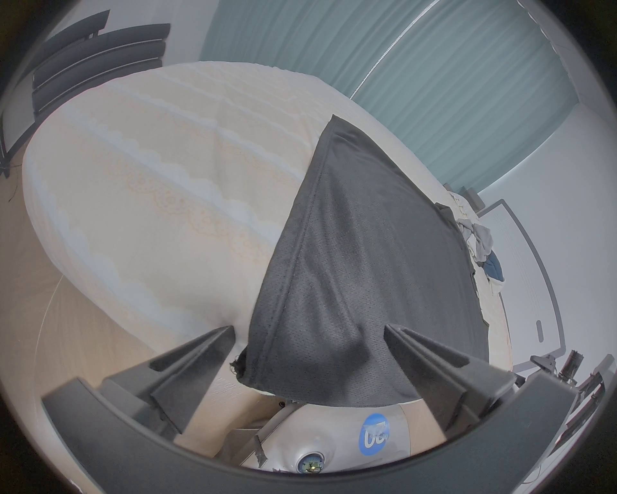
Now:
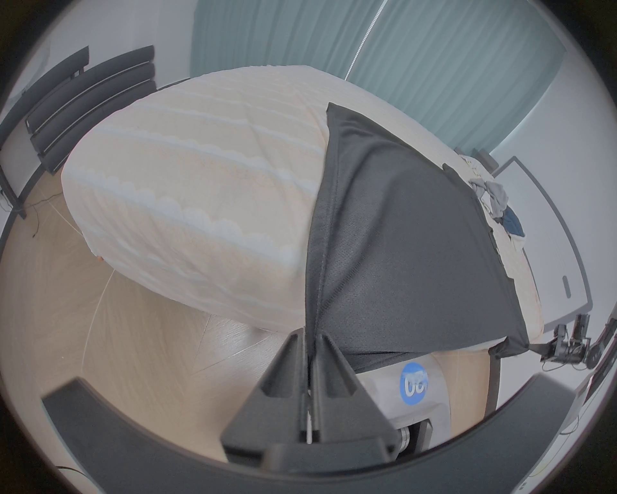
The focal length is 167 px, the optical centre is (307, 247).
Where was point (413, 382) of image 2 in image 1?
[374, 434]
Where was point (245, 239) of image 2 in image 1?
[161, 318]
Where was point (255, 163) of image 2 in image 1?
[199, 188]
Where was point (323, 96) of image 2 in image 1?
[324, 109]
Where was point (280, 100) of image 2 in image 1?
[271, 103]
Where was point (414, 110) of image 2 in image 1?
[411, 141]
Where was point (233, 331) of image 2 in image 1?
hidden
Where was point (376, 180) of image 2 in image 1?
[368, 227]
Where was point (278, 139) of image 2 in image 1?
[247, 153]
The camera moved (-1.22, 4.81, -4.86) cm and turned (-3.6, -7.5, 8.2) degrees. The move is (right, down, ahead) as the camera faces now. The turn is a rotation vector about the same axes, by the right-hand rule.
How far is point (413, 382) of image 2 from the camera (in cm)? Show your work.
Match in image 1: (374, 434)
Lens distortion: too large to triangulate
Estimated depth ≈ 25.3 cm
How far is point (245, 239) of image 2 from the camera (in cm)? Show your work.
Match in image 1: (161, 318)
Lens distortion: too large to triangulate
Estimated depth ≈ 12.5 cm
